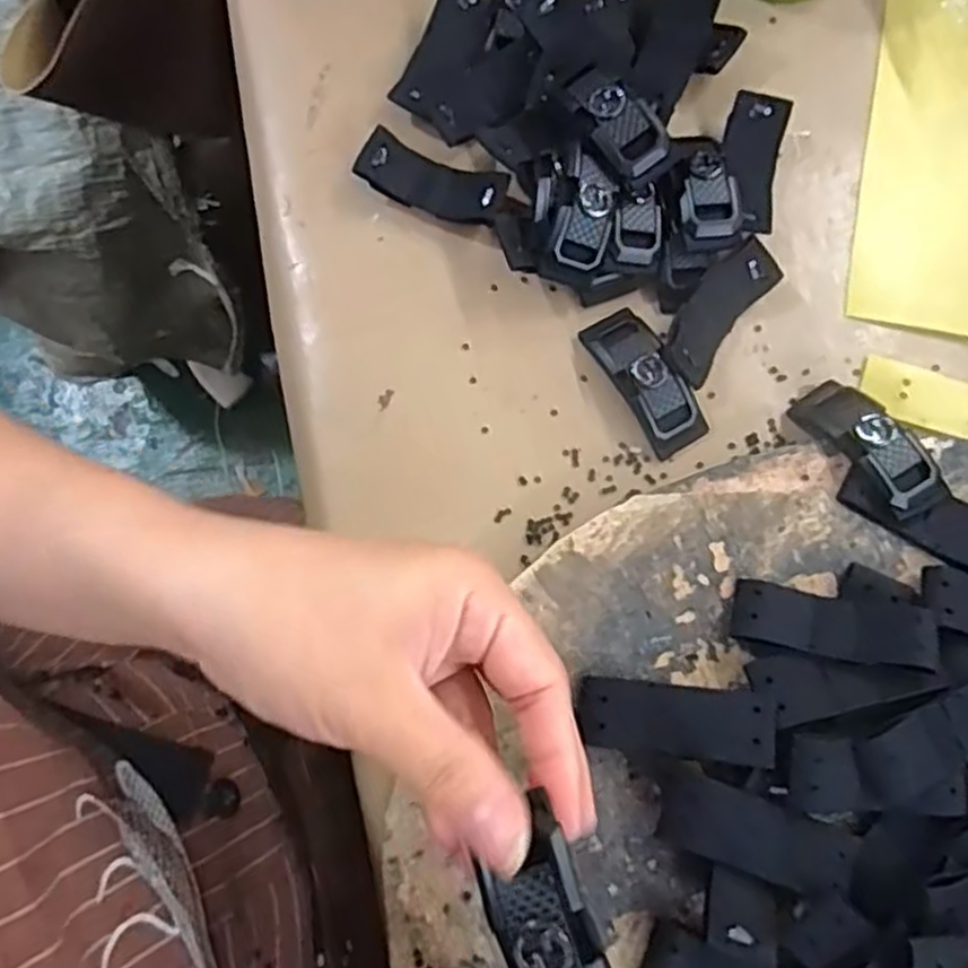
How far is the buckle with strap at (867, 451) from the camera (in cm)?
32.7
